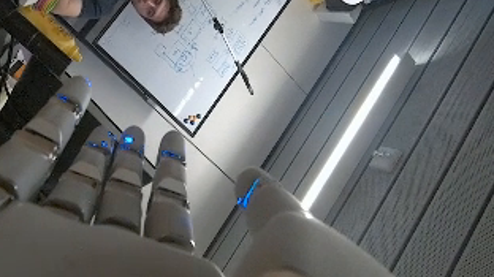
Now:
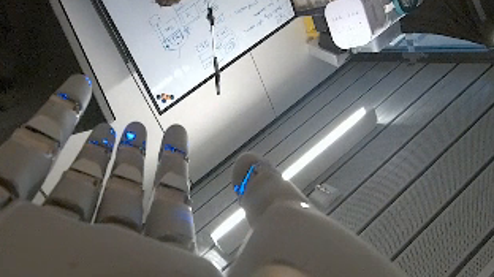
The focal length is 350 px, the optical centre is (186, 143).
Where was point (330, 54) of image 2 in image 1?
[341, 13]
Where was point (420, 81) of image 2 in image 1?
[447, 5]
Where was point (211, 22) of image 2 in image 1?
[219, 31]
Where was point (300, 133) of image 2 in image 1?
[336, 104]
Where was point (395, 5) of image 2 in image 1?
out of view
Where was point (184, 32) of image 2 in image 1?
[191, 49]
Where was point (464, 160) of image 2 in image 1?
out of view
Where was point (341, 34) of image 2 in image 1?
out of view
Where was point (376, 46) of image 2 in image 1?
out of view
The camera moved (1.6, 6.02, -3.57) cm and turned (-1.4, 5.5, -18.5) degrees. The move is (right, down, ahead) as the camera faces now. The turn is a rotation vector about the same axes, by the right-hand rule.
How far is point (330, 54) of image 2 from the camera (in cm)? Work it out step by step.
In image 1: (341, 13)
Lens distortion: small, but non-square pixels can throw off triangulation
Estimated depth ≈ 269.4 cm
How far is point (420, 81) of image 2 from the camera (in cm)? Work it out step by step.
In image 1: (447, 5)
Lens distortion: small, but non-square pixels can throw off triangulation
Estimated depth ≈ 236.4 cm
